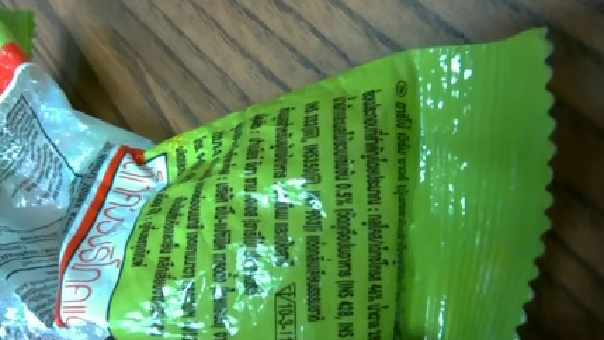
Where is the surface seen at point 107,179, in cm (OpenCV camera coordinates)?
(-4.2, 0.2, 9.5)

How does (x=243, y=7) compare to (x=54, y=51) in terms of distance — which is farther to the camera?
(x=54, y=51)

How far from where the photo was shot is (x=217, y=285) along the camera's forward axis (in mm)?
71

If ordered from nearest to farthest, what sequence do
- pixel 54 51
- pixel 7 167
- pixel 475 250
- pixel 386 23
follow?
pixel 475 250, pixel 386 23, pixel 7 167, pixel 54 51

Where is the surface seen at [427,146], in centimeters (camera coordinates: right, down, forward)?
(1.9, -0.3, 7.0)

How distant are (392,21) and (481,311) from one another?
2.29 inches

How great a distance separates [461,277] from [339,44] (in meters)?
0.056

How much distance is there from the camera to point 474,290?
6.5 cm

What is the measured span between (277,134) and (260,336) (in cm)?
3.2

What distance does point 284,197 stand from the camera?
7.1 cm

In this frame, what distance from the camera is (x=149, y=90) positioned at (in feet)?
0.408

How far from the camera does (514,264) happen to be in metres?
0.065

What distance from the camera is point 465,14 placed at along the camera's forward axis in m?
0.088

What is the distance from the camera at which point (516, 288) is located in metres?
0.064

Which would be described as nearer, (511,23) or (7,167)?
(511,23)

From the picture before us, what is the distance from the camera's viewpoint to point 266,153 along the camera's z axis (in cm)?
7.4

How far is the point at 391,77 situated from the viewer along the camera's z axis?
72mm

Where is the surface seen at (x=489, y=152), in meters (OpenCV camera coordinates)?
(0.027, -0.002, 0.066)

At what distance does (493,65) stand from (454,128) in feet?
0.034

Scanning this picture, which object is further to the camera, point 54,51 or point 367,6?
point 54,51

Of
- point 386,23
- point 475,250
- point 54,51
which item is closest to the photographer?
point 475,250

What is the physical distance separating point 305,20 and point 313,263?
5.8 cm
